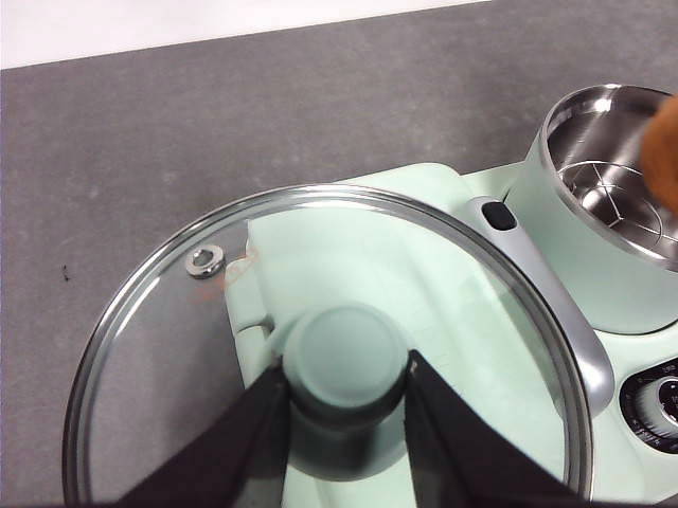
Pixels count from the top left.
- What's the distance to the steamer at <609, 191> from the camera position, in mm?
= 370
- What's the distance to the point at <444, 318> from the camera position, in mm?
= 177
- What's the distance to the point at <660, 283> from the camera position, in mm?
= 278
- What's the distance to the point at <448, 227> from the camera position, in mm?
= 178
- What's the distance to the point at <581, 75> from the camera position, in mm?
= 578
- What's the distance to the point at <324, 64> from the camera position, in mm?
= 557
